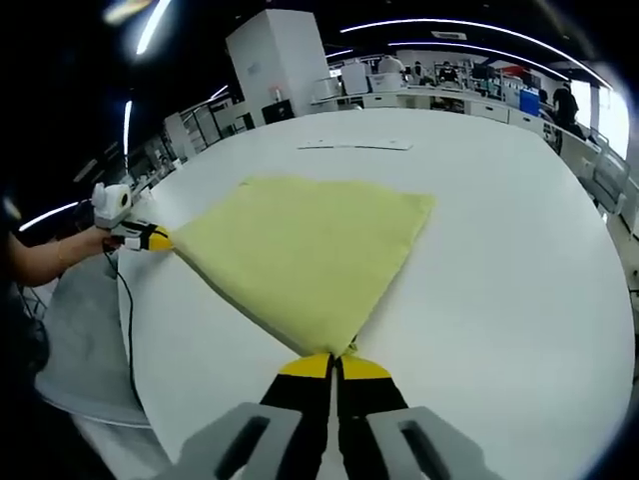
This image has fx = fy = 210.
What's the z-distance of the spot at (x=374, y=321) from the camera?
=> 14.6 cm
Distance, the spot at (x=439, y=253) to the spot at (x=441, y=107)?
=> 506.9 cm
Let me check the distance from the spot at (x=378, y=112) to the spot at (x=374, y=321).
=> 89.3 cm
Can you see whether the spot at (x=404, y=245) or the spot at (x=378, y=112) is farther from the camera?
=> the spot at (x=378, y=112)
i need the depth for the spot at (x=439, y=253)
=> 17.5 cm
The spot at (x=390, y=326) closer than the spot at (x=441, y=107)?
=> yes
